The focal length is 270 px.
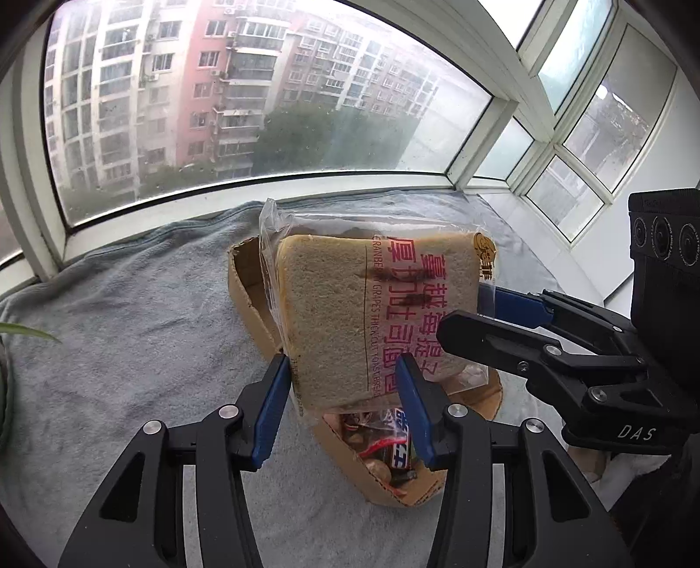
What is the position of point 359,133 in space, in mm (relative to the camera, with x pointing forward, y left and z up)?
(402, -25, 268)

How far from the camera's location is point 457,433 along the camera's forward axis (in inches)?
2.60

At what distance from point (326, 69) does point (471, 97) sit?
40.4cm

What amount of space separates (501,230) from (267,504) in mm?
793

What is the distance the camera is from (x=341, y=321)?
113 millimetres

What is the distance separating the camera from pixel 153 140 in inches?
8.21

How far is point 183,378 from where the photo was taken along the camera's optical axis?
193mm

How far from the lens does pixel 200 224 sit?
0.293 meters

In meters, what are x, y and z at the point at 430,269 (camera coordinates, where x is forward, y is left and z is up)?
(0.118, -0.038, 0.010)

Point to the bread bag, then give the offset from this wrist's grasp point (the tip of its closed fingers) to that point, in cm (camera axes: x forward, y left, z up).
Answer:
(372, 315), offset (-1.6, -1.2, 2.4)

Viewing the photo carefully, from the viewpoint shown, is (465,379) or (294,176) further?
(294,176)

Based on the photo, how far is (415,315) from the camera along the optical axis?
0.388ft

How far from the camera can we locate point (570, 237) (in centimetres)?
101.5

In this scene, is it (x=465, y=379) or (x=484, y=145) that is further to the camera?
(x=484, y=145)

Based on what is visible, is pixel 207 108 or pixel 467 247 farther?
pixel 207 108

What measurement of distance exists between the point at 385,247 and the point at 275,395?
73 millimetres

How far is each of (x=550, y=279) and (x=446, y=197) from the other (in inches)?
15.37

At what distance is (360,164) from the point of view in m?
0.470
